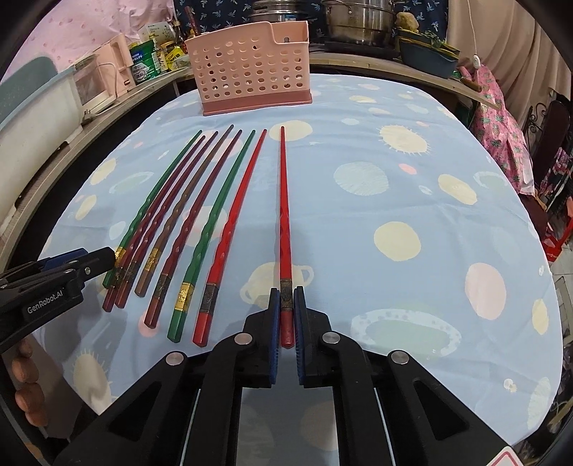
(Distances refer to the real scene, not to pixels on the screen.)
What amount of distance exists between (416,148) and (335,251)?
0.18m

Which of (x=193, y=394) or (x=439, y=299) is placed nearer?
(x=193, y=394)

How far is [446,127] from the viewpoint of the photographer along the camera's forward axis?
252 mm

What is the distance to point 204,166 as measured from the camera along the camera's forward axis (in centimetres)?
21.2

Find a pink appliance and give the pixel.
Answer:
(118,53)

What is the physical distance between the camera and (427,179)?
179 millimetres

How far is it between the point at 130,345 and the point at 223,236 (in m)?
0.11

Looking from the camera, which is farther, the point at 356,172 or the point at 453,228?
the point at 356,172

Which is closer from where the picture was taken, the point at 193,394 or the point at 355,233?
the point at 193,394

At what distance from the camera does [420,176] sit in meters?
0.18

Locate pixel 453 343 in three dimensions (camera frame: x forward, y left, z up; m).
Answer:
(0.097, -0.102, -0.063)

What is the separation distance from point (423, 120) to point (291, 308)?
0.33m

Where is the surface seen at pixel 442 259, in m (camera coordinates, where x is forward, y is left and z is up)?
(0.130, -0.110, -0.013)

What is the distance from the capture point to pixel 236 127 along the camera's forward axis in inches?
10.39

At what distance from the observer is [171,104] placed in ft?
1.36

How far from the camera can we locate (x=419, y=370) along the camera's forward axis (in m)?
0.05

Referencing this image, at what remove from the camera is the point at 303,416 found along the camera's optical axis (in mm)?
88

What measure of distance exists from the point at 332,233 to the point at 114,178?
30.8 cm

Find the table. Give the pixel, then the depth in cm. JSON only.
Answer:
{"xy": [411, 222], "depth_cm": 15.2}
